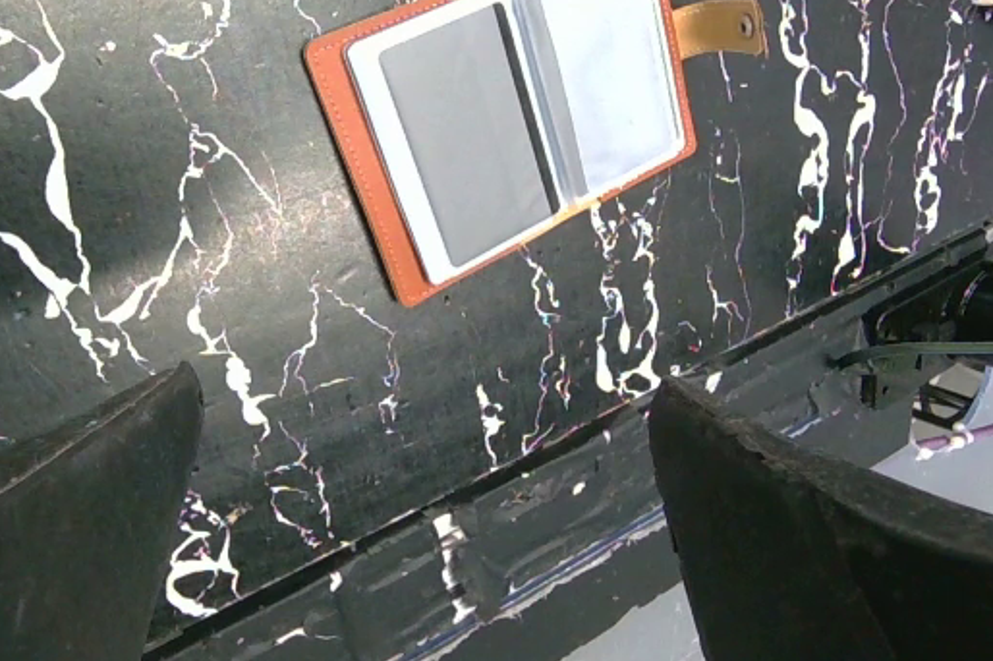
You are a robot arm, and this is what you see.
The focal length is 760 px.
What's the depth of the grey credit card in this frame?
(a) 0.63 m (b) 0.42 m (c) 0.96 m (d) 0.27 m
(d)
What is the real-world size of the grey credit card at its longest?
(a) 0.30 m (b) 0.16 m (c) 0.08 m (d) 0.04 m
(c)
